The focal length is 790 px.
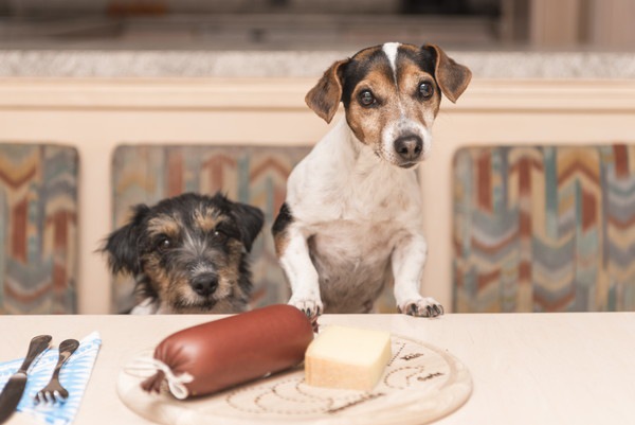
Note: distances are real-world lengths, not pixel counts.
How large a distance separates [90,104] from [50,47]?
0.25m

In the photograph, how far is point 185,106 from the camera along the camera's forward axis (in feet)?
6.24

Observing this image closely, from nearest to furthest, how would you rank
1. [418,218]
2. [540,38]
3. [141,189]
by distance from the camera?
[418,218]
[141,189]
[540,38]

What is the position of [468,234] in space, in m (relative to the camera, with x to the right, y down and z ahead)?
(0.35, 0.05, 1.84)

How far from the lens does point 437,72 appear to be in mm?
1136

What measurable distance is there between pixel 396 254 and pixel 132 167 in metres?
0.75

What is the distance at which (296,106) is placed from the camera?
188 centimetres

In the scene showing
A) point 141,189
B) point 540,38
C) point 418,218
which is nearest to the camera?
point 418,218

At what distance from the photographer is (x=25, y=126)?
191cm

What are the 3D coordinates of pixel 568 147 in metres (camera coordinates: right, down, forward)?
(0.59, -0.15, 1.85)

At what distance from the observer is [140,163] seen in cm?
181

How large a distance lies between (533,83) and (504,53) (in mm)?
103

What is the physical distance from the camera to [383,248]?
1346mm

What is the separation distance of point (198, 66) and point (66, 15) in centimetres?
237

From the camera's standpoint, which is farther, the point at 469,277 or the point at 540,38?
the point at 540,38

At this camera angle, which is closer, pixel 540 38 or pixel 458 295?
pixel 458 295

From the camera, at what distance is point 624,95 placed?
1879mm

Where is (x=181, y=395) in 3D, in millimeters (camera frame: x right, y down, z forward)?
(-140, 188, 807)

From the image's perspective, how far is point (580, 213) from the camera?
1.83 m

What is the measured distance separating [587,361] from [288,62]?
115 centimetres

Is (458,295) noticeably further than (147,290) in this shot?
Yes

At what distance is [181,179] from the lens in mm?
1815

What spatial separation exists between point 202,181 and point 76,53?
1.50 feet
